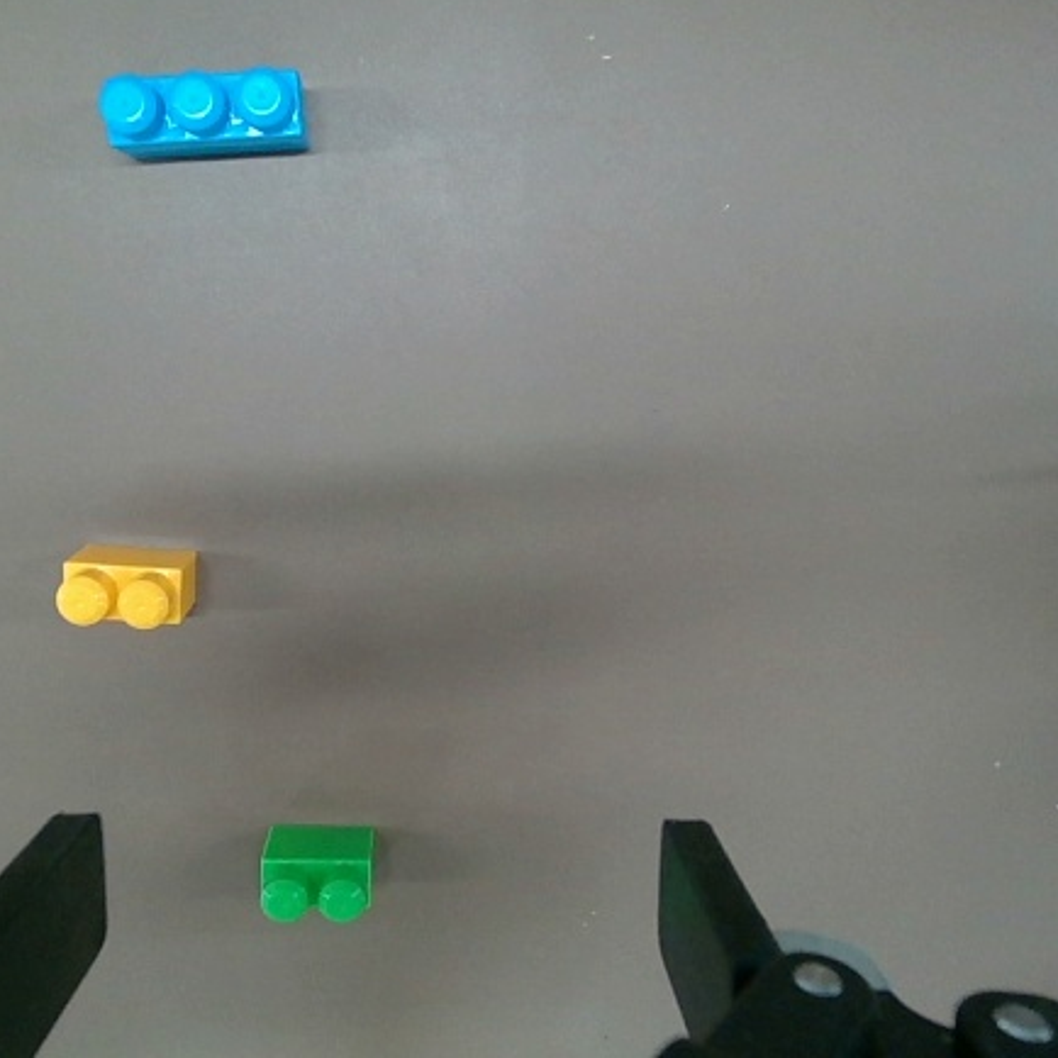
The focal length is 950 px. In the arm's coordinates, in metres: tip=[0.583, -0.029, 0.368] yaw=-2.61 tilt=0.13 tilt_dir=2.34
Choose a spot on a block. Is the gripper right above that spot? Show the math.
Block: pixel (198, 113)
Where the gripper would land: (407, 455)
Error right in the picture ≈ -0.093 m
Error up in the picture ≈ 0.175 m
Picture right, in the arm's axes = (cos(yaw), sin(yaw)) = (cos(-2.61), sin(-2.61)) = (-0.862, -0.507)
Picture up, in the arm's axes = (-sin(yaw), cos(yaw)) = (0.507, -0.862)
Move = error right × picture right + error up × picture up = -0.093 × (-0.862, -0.507) + 0.175 × (0.507, -0.862) = (0.169, -0.104) m
Target = tip + move = (0.583, -0.029) + (0.169, -0.104) = (0.752, -0.133) m
Length of the move = √(0.169² + (-0.104)²) = 0.198 m
Lined up (within 0.02 m)? 0.198 ≥ 0.02, so no
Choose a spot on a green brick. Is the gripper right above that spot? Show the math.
Green brick: pixel (310, 864)
Where the gripper would land: (407, 455)
Error right in the picture ≈ -0.061 m
Error up in the picture ≈ -0.228 m
Picture right, in the arm's axes = (cos(yaw), sin(yaw)) = (cos(-2.61), sin(-2.61)) = (-0.862, -0.507)
Picture up, in the arm's axes = (-sin(yaw), cos(yaw)) = (0.507, -0.862)
Move = error right × picture right + error up × picture up = -0.061 × (-0.862, -0.507) + (-0.228) × (0.507, -0.862) = (-0.063, 0.227) m
Target = tip + move = (0.583, -0.029) + (-0.063, 0.227) = (0.520, 0.198) m
Length of the move = √((-0.063)² + 0.227²) = 0.236 m
Lined up (within 0.02 m)? 0.236 ≥ 0.02, so no
